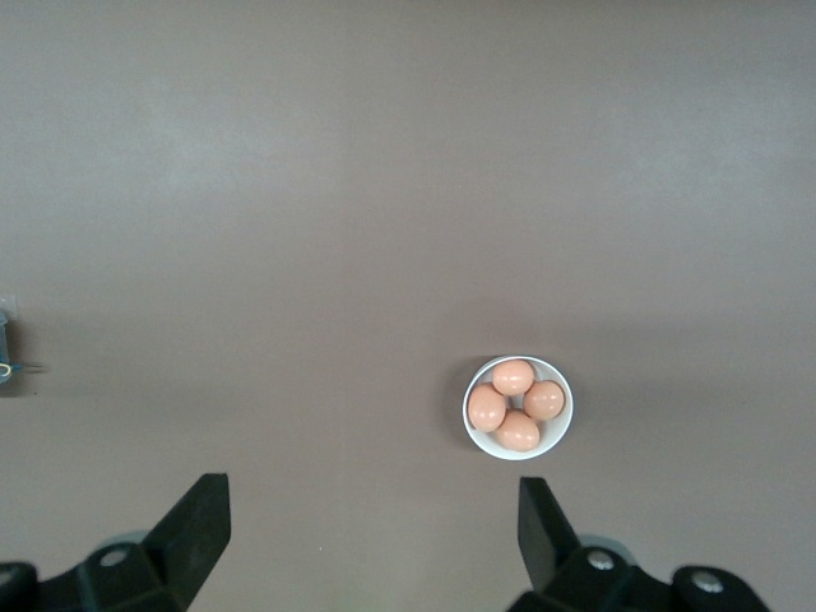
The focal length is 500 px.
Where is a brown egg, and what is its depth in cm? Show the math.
Position in the image: (545, 395)
Endpoints: (523, 400), (564, 400)
Apparent size = 564 − 523 = 41 px
Real size ≈ 4.3 cm
Distance = focal length × real size / apparent size = 500 × 4.3 / 41 = 52.4 cm
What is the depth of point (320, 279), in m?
0.55
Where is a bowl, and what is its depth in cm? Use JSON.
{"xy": [553, 427], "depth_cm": 54.5}
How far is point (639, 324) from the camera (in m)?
0.56
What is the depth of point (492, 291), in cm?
55.4
